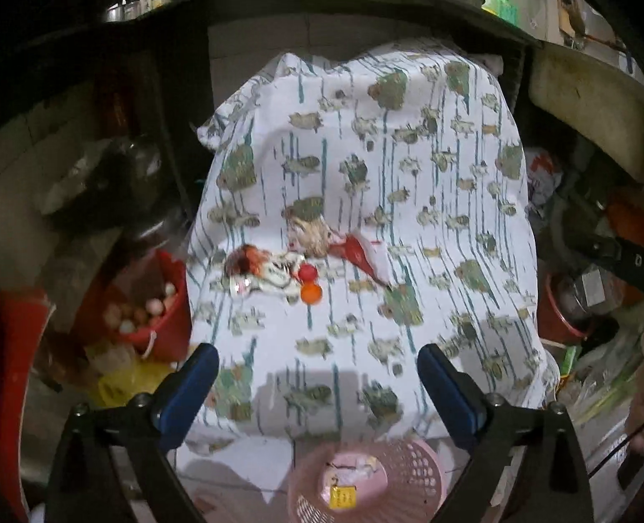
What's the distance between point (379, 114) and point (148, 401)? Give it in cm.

around 40.0cm

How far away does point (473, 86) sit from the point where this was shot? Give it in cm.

around 32.0cm

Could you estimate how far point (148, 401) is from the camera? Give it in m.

around 0.060m

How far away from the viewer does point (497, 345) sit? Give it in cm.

around 29.5cm

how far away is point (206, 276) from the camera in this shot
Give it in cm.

around 37.8cm

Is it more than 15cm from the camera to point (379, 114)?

yes

